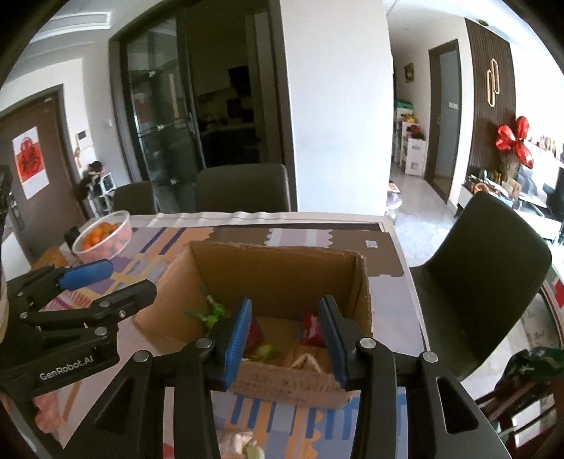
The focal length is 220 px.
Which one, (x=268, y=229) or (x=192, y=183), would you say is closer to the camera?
(x=268, y=229)

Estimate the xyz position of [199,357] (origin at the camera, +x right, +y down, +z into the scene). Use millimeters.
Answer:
(-31, 42, 67)

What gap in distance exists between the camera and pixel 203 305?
1.049 feet

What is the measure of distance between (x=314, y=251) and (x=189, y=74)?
1.653 m

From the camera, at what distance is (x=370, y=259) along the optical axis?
444 millimetres

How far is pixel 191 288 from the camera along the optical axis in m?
0.291

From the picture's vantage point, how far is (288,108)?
1.078 metres

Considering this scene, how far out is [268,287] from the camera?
0.296 meters

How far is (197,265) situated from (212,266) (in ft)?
0.085

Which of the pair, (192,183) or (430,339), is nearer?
(430,339)

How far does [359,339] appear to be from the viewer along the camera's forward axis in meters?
0.080

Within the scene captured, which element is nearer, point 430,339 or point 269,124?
point 430,339

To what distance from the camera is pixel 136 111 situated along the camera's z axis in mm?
1307

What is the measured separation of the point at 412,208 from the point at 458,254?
1.843 meters

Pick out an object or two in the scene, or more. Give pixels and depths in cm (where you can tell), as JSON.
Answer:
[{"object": "red snack packet", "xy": [310, 328], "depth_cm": 27.4}, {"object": "pale packet", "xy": [243, 445]}, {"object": "open cardboard box", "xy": [275, 272], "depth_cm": 27.6}]

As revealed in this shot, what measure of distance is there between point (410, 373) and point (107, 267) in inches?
8.92

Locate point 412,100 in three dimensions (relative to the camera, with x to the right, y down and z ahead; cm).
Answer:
(219.6, -245.9, 268.2)

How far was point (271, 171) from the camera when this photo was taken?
0.714 m
